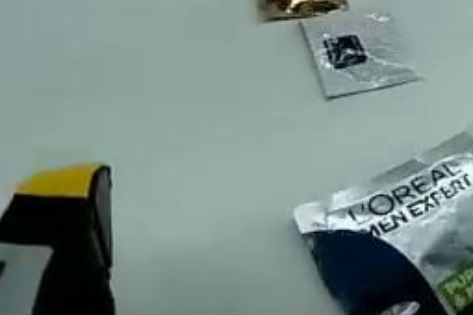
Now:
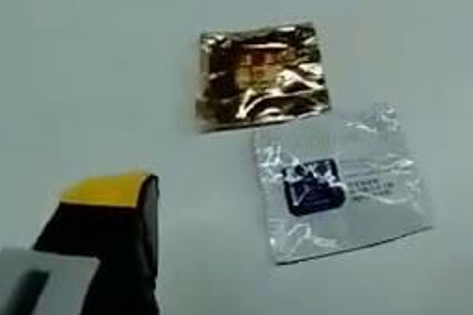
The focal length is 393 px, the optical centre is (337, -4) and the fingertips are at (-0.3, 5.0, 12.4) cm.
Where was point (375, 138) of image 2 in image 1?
[381, 26]
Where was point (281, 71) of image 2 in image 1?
out of view
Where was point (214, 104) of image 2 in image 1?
[269, 4]
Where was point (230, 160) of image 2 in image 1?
[287, 37]
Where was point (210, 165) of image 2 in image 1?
[272, 42]
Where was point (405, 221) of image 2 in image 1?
[404, 74]
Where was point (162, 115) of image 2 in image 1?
[230, 14]
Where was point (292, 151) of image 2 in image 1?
[329, 30]
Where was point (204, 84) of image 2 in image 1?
out of view
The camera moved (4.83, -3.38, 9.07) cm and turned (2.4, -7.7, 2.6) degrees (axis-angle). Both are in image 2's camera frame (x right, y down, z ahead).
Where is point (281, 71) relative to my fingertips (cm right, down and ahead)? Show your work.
In image 1: out of view, so can't triangulate
Depth by eye ≈ 19.5 cm
Right of the camera = (x - centre x) · depth / focal length = (281 - 337) · 19.5 / 393 = -2.8 cm
Down from the camera = (y - centre y) · depth / focal length = (71 - (-4)) · 19.5 / 393 = 3.7 cm
Offset = (right, down, depth) - fingertips = (-2.8, 3.7, 19.5) - (-0.3, 5.0, 12.4) = (-2.5, -1.3, 7.1) cm
Is that point where the fingertips would close? no
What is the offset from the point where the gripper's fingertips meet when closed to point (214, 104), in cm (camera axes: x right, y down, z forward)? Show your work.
In image 1: (269, 4)
Lens distortion: noticeable, but triangulation still works here
Without the rotation = (269, 4) rotated by (-2.4, 7.7, -2.6) degrees = (323, 22)
Disparity in x = 323 - 214 = 109 px
Pixels from centre = 323 - 337 = -14 px
Depth = (focal length · move right - pixels from centre · move ahead) / disparity = (393 · 4.83 - (-14) · 9.07) / 109 = (1898.19 - (-126.98)) / 109 = 2025.17 / 109 = 18.6 cm
Right of the camera ≈ -6.2 cm
Down from the camera ≈ 5.4 cm
Offset = (right, down, depth) - fingertips = (-6.2, 5.4, 18.6) - (-0.3, 5.0, 12.4) = (-5.9, 0.4, 6.2) cm
Is that point where the fingertips would close? no
